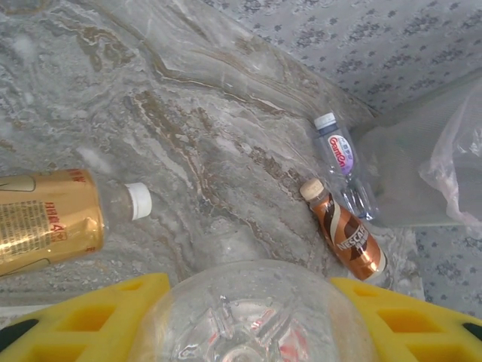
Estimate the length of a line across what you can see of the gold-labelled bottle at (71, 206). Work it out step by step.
Real span ≈ 5.9 cm
Opposite edges: (67, 170), (77, 256)
Span in the image = √((77 − 67)² + (256 − 170)²) = 87 px
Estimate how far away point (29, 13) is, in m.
0.260
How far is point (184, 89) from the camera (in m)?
0.348
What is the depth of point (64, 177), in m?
0.197
